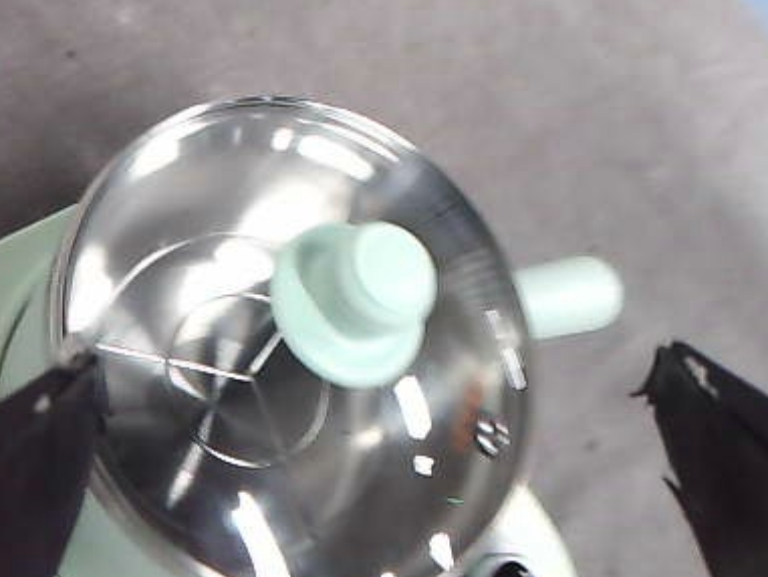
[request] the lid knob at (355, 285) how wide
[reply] roughly 0.044 meters
